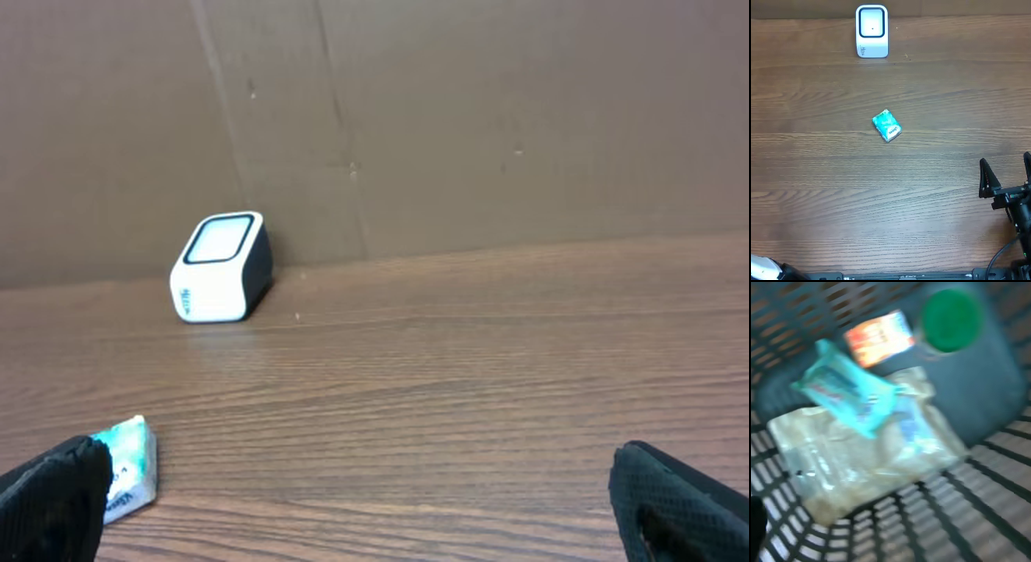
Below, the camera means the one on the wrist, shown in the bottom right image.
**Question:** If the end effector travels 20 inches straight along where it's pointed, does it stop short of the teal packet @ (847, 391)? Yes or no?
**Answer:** no

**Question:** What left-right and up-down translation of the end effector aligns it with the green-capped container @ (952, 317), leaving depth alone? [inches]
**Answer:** right 2.8, then up 2.1

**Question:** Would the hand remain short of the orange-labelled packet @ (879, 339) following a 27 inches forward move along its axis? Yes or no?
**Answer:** no

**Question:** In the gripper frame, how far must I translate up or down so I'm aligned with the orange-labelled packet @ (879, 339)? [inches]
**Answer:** up 0.9

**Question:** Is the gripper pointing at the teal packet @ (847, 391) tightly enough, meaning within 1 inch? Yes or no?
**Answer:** no

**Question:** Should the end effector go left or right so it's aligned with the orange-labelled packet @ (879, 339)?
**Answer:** left

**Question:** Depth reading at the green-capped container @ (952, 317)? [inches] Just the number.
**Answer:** 11.4

